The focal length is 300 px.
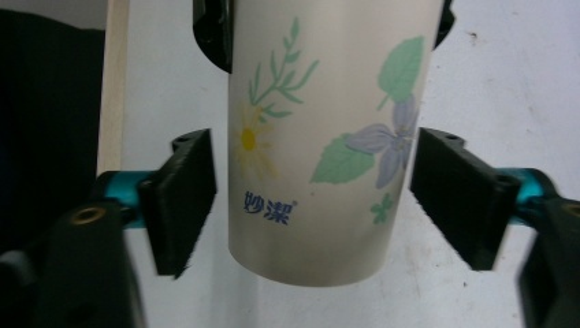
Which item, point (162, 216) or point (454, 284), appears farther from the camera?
point (454, 284)

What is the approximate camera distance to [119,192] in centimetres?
6.8

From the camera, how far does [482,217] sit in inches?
2.76

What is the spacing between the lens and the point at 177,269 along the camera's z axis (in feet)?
0.220

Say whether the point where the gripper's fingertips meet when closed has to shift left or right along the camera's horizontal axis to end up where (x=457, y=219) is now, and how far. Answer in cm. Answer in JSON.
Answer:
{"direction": "right", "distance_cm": 3.6}

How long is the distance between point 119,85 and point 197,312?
0.442ft

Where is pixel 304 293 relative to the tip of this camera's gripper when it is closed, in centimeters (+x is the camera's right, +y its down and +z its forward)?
(-0.1, 6.5, 5.2)

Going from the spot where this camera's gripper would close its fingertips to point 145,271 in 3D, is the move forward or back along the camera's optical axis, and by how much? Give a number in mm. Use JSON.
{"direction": "forward", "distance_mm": 39}

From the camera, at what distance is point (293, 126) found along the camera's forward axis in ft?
0.209

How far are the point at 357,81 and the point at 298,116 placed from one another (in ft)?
0.046

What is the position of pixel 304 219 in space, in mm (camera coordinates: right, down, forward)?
(3, 13, 69)

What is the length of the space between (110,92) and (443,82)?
0.744ft

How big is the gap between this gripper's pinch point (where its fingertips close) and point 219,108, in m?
0.095

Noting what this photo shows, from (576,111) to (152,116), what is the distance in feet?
1.064

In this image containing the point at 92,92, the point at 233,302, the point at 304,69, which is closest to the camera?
the point at 304,69

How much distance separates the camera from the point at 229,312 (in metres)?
0.154

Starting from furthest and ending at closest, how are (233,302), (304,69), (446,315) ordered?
1. (446,315)
2. (233,302)
3. (304,69)

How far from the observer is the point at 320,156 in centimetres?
6.5

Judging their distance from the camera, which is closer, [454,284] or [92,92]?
[454,284]

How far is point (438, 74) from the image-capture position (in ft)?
0.734

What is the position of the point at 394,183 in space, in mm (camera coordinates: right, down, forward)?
(26, 5, 73)

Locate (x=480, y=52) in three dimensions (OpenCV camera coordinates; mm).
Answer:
(155, -90, 239)

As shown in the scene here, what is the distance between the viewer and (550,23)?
0.265 metres

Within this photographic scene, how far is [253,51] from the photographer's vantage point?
64 mm

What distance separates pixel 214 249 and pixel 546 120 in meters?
0.268

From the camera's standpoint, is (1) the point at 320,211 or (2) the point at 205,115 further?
(2) the point at 205,115

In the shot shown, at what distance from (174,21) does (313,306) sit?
0.194m
